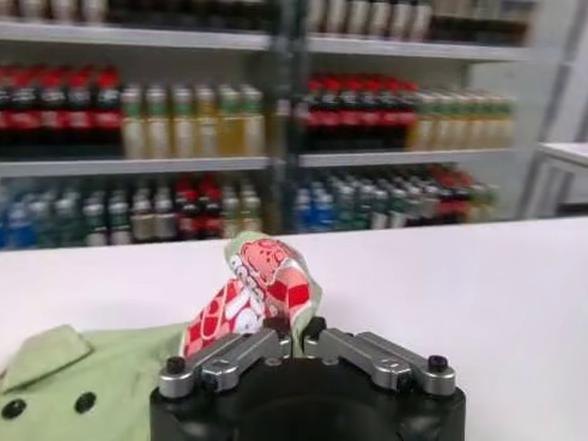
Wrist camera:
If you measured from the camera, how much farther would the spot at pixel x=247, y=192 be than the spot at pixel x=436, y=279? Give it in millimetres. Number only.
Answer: 876
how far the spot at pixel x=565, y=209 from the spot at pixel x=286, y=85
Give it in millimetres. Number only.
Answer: 2307
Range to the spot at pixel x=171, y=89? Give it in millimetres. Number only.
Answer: 1226
